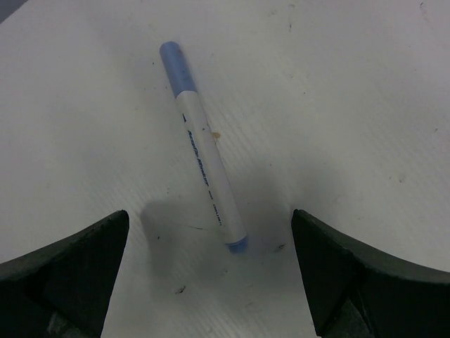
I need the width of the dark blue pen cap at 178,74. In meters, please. Approximately 0.013 m.
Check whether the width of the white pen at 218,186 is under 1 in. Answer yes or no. Yes.
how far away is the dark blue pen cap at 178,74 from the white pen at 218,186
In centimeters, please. Approximately 6.8 cm.
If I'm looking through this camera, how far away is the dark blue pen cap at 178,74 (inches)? Approximately 6.1 in.
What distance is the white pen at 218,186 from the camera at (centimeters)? Approximately 14.9 cm.
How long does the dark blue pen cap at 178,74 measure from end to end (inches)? Approximately 1.2 in.
